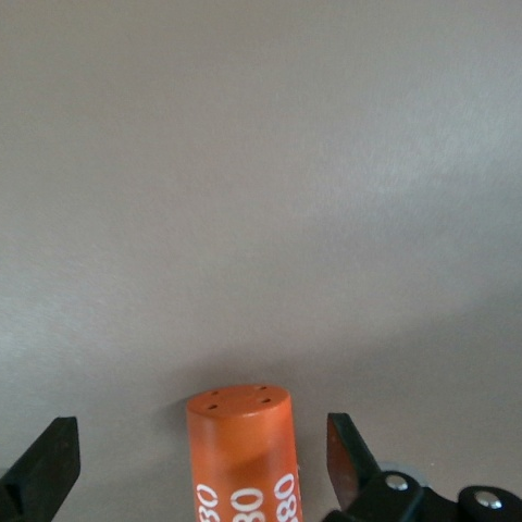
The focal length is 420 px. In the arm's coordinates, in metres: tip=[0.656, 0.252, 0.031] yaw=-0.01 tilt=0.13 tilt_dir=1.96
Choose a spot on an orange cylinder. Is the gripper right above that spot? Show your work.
Orange cylinder: at (241, 458)
Where the gripper would land: (205, 423)
Error right in the image ≈ 0.014 m
Error up in the image ≈ -0.012 m
Image right, in the arm's axes = (cos(yaw), sin(yaw)) = (cos(-0.01), sin(-0.01)) = (1.000, -0.010)
Image up, in the arm's axes = (-sin(yaw), cos(yaw)) = (0.010, 1.000)
Move = error right * image right + error up * image up = 0.014 * (1.000, -0.010) + (-0.012) * (0.010, 1.000) = (0.014, -0.012) m
New position = tip + move = (0.656, 0.252) + (0.014, -0.012) = (0.670, 0.240) m
Distance to move = sqrt(0.014^2 + (-0.012)^2) = 0.018 m
Lined up (within 0.02 m)? 0.018 < 0.02, so yes
